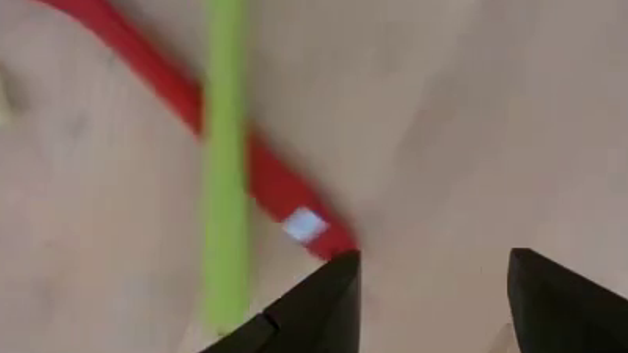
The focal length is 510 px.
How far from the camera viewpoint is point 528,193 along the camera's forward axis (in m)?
0.21

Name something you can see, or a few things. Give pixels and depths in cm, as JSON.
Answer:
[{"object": "green spoon", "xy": [228, 83], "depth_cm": 17.7}, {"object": "red spoon", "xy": [126, 40], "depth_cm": 17.6}]

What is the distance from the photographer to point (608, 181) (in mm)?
212

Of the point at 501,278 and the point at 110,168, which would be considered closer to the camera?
the point at 110,168

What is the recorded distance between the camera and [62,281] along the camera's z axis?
0.22m

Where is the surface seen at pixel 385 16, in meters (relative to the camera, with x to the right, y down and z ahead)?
(0.026, -0.058, 0.182)

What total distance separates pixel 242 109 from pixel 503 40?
101 millimetres

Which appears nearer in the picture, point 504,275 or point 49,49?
point 49,49

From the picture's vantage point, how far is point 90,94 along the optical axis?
0.19 meters

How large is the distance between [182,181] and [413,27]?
4.14 inches

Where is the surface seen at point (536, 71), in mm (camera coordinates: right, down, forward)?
(88, -42, 191)

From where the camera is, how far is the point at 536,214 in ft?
0.71

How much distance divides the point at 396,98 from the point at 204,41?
72mm

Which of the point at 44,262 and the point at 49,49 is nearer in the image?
the point at 49,49

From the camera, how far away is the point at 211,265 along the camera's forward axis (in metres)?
0.19

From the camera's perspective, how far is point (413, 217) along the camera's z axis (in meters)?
0.21

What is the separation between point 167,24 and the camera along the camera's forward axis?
181 millimetres

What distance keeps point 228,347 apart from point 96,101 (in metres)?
0.15
